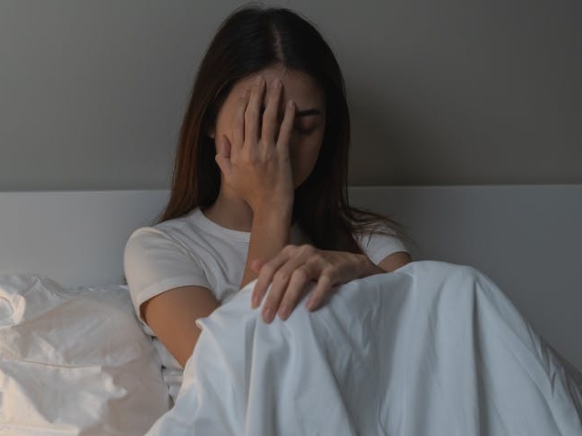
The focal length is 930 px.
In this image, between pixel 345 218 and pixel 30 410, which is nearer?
pixel 30 410

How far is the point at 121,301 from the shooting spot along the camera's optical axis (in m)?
1.55

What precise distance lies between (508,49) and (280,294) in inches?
50.8

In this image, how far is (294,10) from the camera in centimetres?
198

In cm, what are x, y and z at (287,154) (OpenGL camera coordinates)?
(-1, 10, -152)

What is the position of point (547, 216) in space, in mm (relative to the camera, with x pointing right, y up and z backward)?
(570, 4, -2103)

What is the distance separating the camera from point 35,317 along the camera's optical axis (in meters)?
1.44

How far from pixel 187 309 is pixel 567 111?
4.15 feet

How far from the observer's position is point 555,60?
227cm

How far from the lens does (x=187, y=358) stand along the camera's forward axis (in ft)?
4.55

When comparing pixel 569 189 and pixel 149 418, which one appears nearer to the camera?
pixel 149 418

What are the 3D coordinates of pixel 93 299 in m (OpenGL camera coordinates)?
(-0.33, -0.14, -1.52)

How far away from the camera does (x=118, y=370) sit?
57.7 inches

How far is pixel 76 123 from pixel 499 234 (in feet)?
3.10

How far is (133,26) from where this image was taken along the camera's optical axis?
1808 mm

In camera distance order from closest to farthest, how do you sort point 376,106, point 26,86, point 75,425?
point 75,425 → point 26,86 → point 376,106

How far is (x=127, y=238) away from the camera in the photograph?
170 centimetres

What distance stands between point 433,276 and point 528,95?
1.12m

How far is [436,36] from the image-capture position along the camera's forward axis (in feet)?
7.01

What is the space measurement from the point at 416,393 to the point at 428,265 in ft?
0.64

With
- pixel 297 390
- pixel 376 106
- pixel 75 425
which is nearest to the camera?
pixel 297 390

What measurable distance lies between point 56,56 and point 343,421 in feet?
3.27
